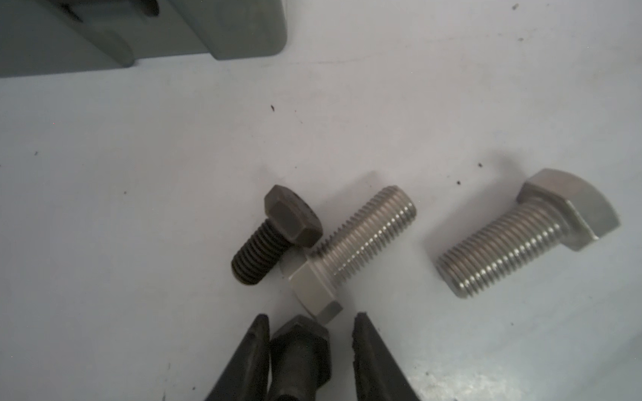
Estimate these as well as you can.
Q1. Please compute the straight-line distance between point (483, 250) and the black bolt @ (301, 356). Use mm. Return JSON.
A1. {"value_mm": 69}

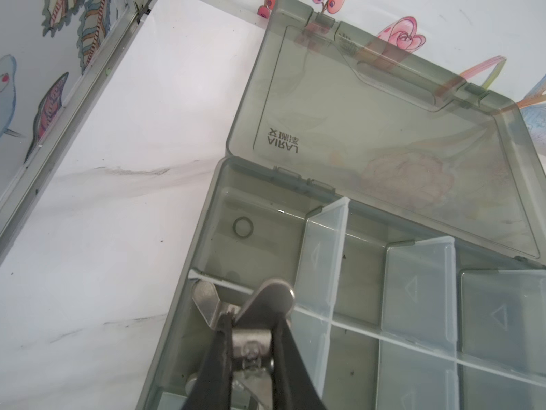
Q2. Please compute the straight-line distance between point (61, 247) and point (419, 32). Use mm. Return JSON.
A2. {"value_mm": 364}

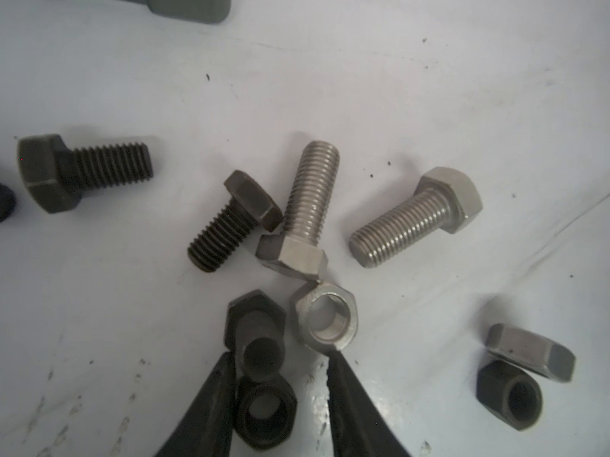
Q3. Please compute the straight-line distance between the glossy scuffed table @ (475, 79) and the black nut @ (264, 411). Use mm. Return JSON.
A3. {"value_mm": 178}

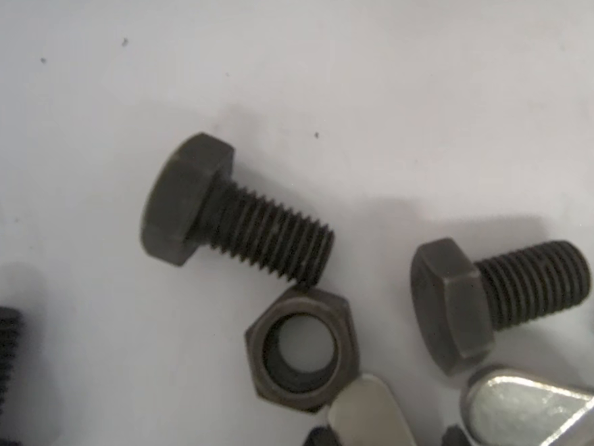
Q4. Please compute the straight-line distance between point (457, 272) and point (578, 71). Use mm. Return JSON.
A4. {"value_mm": 56}

